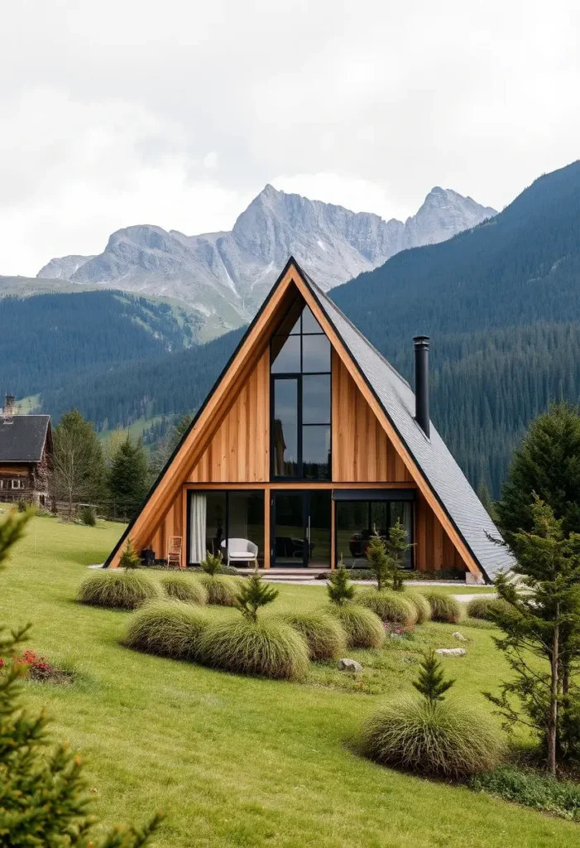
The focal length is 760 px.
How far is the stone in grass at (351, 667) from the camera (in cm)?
989.8
